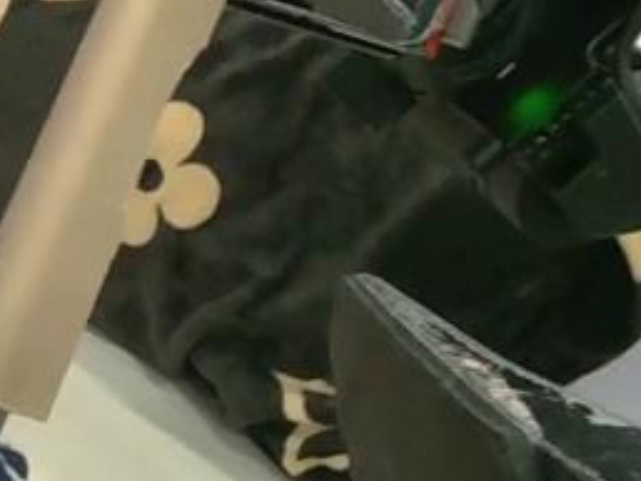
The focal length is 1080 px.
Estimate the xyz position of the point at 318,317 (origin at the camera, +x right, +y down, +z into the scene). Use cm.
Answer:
(-0.5, 4.8, 70.7)

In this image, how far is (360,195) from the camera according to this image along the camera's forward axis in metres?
0.693

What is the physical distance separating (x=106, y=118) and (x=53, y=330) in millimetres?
34

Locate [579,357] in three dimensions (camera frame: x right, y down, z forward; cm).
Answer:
(16.0, 7.4, 74.9)

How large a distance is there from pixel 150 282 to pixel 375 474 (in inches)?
24.98

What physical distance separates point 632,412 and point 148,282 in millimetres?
402

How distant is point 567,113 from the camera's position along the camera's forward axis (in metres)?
0.345

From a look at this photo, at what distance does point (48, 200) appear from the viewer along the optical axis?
15.9 centimetres

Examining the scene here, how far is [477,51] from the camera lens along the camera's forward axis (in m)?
0.322

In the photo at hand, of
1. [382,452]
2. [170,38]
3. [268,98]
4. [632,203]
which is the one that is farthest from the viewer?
[268,98]

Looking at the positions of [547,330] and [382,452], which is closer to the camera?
[382,452]

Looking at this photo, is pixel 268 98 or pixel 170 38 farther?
pixel 268 98

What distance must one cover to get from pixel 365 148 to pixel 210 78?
0.111 m

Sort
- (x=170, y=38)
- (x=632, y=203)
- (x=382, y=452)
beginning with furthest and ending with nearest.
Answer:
1. (x=632, y=203)
2. (x=170, y=38)
3. (x=382, y=452)

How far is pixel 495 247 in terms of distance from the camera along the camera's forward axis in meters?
0.699

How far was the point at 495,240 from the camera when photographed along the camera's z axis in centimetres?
69.8

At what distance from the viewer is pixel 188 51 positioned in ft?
0.582

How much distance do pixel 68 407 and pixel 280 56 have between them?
0.276m

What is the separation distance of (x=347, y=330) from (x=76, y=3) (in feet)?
2.097

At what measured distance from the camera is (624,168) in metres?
0.358

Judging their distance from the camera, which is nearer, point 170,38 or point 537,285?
point 170,38

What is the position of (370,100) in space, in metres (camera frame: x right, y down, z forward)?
(0.015, -0.046, 0.364)

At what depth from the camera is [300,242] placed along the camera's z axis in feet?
2.310
